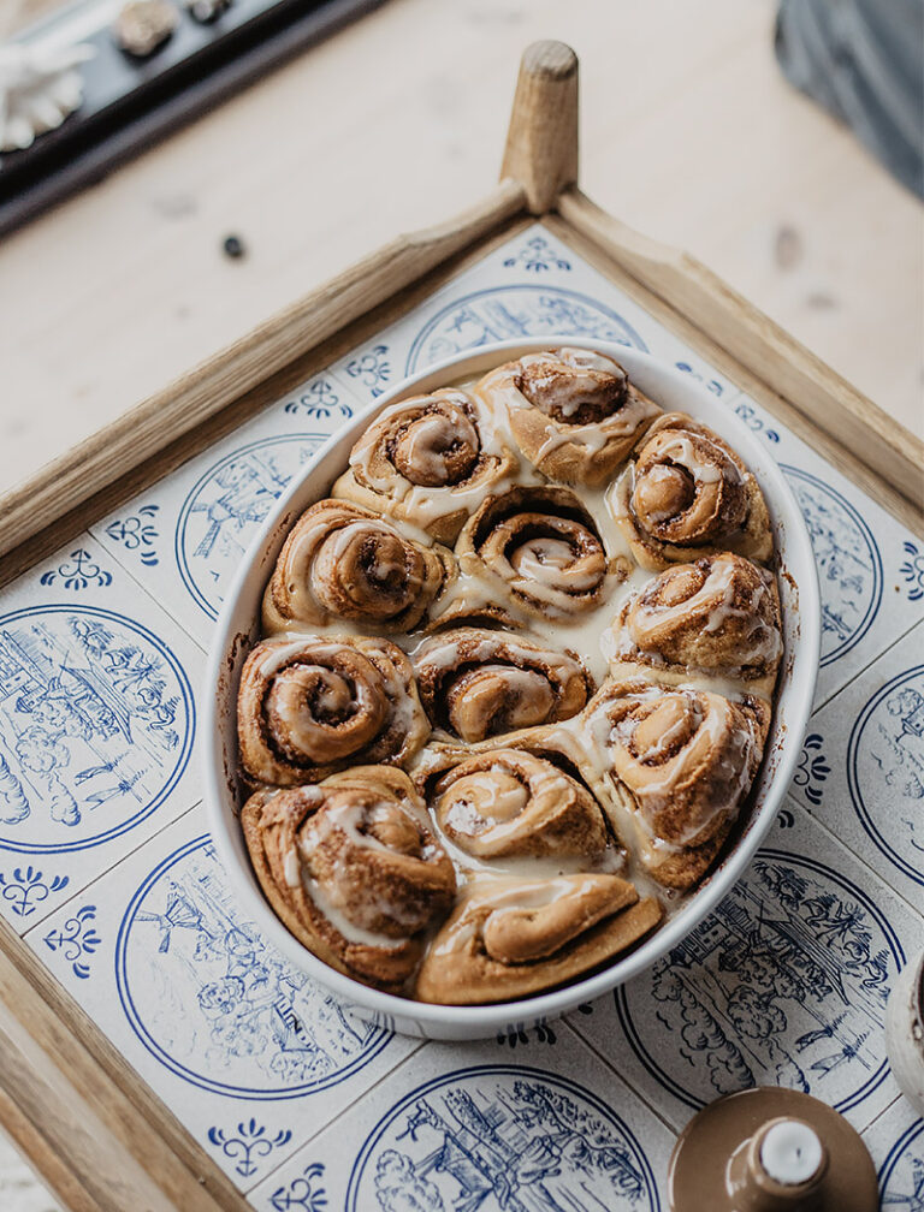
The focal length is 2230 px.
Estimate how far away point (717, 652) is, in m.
0.937
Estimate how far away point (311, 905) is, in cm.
87.7
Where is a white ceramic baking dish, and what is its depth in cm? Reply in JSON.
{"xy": [764, 788], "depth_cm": 92.8}
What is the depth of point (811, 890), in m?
0.980
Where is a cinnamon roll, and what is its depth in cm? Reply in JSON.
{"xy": [531, 937], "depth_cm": 87.2}
